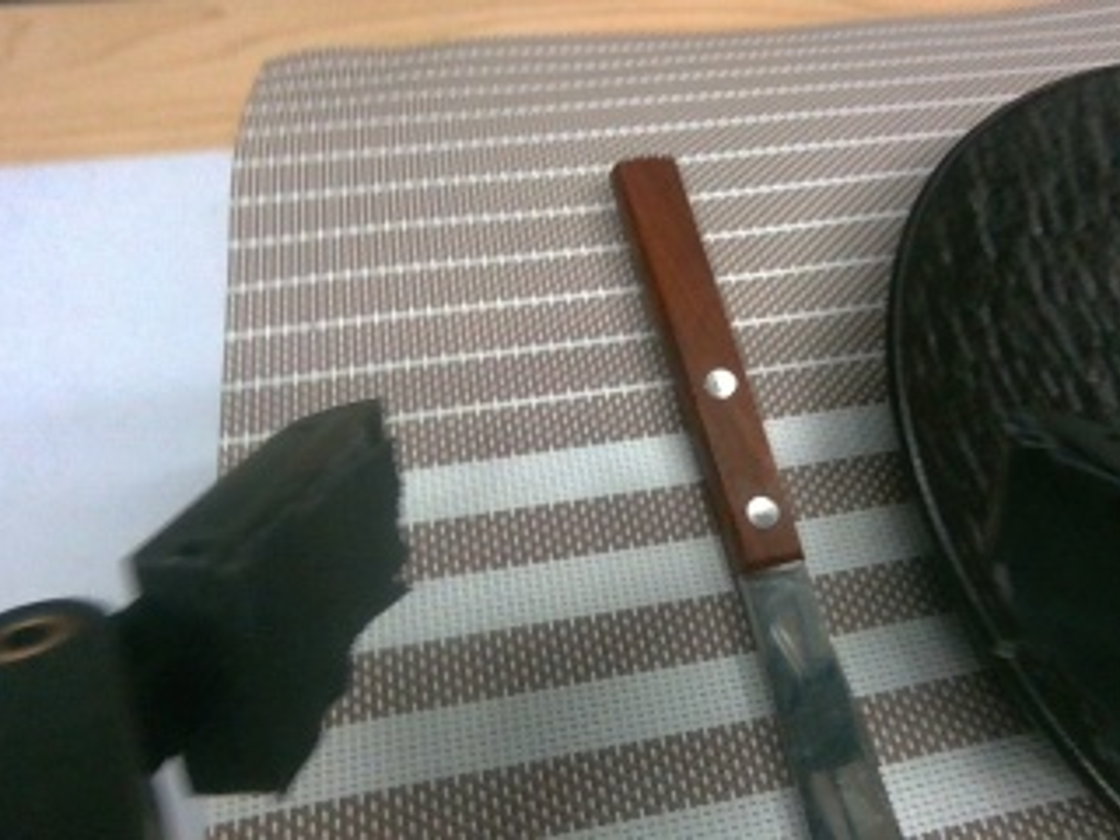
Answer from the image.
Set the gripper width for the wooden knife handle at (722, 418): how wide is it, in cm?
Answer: 1.2
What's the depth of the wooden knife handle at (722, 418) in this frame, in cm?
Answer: 14.7
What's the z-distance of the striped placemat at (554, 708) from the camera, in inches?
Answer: 5.1
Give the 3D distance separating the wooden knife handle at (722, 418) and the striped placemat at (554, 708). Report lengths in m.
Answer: 0.061
